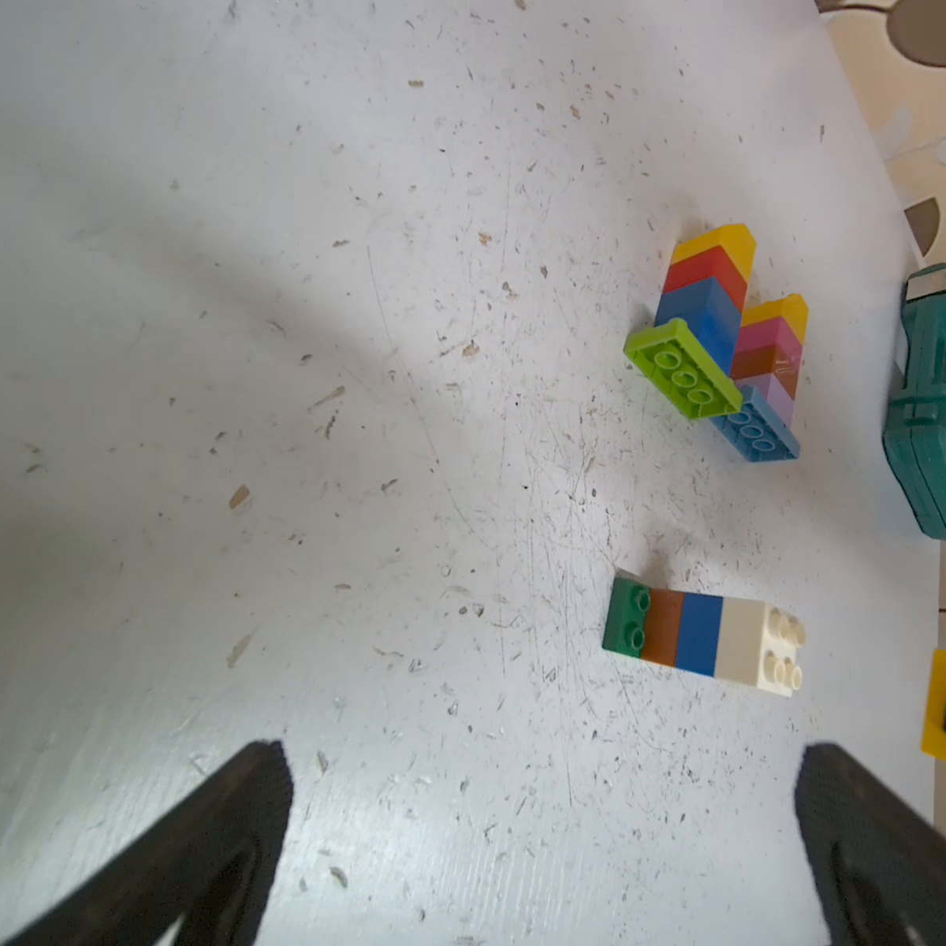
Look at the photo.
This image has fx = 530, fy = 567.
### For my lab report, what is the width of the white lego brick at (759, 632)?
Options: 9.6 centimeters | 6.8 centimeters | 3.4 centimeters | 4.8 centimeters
3.4 centimeters

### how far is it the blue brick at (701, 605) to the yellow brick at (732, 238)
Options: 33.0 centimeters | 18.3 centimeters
18.3 centimeters

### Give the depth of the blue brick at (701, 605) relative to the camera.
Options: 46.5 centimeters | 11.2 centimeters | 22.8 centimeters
22.8 centimeters

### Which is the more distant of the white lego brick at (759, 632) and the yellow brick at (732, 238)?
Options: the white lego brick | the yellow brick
the yellow brick

